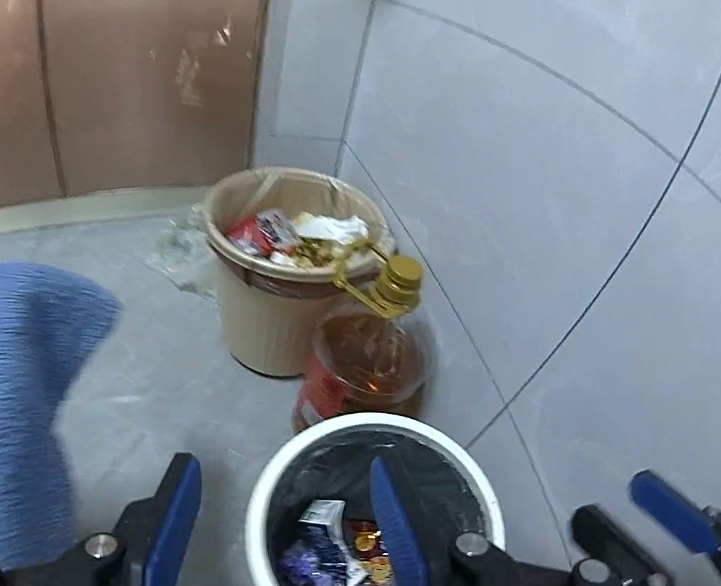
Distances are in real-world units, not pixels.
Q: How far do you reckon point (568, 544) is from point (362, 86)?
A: Roughly 74.1 cm in a straight line.
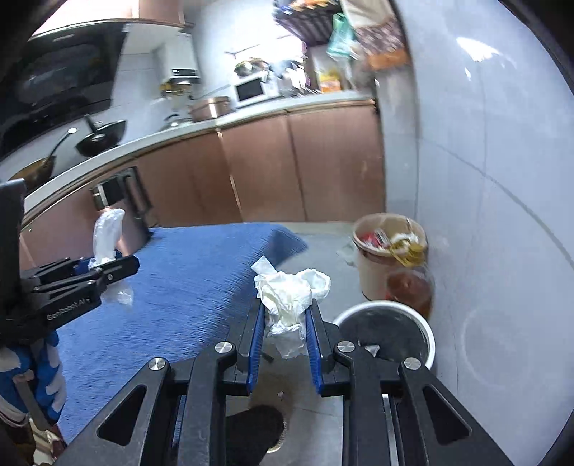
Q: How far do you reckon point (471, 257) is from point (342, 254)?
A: Roughly 82.9 cm in a straight line.
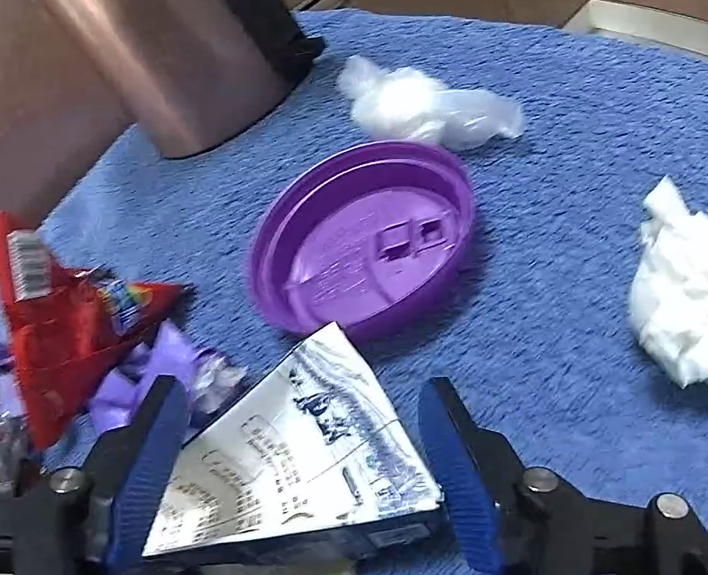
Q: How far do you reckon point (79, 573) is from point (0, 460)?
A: Roughly 17.4 cm in a straight line.
